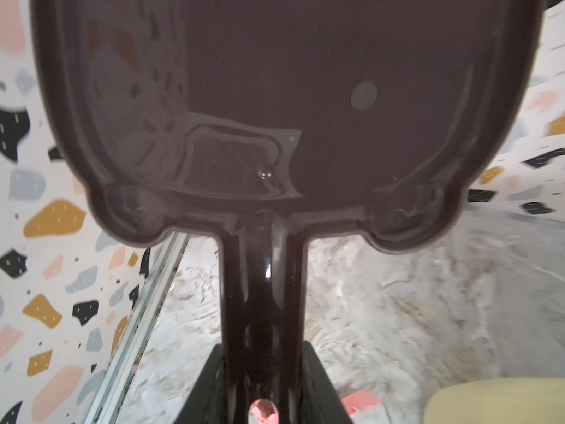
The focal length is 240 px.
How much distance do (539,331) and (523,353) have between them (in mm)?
42

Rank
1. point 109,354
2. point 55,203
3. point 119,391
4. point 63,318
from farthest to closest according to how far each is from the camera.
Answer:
point 109,354 → point 119,391 → point 63,318 → point 55,203

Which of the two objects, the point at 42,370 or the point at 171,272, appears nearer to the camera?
the point at 42,370

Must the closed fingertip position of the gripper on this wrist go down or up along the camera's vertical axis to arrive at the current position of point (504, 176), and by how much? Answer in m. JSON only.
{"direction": "up", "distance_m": 0.108}

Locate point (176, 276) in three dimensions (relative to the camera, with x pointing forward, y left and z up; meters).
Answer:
(0.367, 0.174, -0.098)

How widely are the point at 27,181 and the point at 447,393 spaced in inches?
20.00

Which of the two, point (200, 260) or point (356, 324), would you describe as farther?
point (200, 260)

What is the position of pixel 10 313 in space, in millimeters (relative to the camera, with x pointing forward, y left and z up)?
(202, 265, -92)

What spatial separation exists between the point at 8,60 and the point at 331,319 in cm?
43.2

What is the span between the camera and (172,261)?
388 millimetres

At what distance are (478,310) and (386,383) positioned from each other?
17.4 centimetres

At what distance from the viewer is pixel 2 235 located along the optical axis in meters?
0.189

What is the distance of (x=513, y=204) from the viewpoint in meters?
0.471

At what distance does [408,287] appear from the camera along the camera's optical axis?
1.253ft

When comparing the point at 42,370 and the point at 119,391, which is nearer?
the point at 42,370

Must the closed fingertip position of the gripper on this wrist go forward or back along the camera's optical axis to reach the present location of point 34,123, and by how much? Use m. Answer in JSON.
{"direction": "forward", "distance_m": 0.111}

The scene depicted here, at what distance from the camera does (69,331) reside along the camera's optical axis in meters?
0.267

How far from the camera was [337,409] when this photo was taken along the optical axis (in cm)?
5.5

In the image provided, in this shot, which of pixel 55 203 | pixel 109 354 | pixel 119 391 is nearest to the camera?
pixel 55 203

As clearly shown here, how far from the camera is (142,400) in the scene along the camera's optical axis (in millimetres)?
289

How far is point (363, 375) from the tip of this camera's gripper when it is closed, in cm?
29.8

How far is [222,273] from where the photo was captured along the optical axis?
7.5cm

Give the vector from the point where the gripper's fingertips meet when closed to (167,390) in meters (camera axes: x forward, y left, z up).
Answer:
(0.205, 0.145, -0.170)

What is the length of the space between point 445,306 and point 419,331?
0.058m

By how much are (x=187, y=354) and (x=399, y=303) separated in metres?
0.319

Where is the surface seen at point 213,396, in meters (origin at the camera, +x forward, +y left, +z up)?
(0.058, 0.018, -0.044)

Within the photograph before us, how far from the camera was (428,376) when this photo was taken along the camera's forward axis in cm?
32.7
